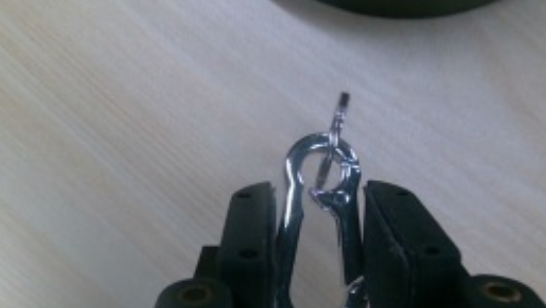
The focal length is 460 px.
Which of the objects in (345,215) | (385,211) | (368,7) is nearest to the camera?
(385,211)

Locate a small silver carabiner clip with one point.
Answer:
(321, 247)

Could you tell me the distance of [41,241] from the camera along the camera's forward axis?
0.529 feet

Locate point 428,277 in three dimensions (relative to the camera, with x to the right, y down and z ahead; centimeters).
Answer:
(2.5, 2.0, 7.3)

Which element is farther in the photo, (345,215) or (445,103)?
(445,103)

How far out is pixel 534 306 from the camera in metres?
0.064

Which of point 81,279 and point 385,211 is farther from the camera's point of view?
point 81,279

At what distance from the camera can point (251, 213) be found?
0.092m

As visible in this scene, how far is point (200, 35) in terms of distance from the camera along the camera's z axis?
0.163 metres

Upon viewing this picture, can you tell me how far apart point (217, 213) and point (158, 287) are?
3.4 cm

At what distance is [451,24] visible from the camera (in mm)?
158

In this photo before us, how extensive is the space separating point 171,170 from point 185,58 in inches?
1.54

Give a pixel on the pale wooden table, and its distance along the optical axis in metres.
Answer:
(22,151), 0.164 metres

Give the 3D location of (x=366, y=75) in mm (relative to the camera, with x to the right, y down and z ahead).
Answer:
(32, -26, 159)

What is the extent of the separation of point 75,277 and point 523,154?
160mm

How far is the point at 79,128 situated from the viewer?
6.43 inches

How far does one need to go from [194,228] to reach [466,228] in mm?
93

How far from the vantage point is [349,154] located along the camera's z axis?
0.440 feet

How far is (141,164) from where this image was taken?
16.1 cm
